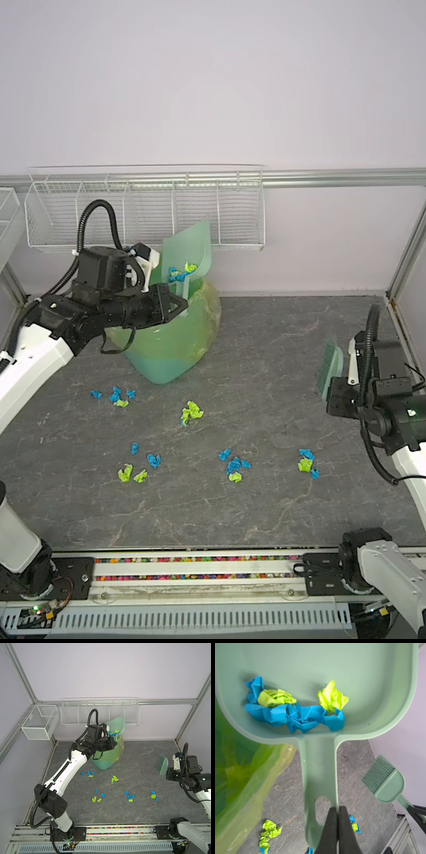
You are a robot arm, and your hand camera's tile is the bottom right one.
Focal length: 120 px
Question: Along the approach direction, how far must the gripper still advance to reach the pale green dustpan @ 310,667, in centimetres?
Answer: 6.8

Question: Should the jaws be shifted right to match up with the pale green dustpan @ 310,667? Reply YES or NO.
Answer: NO

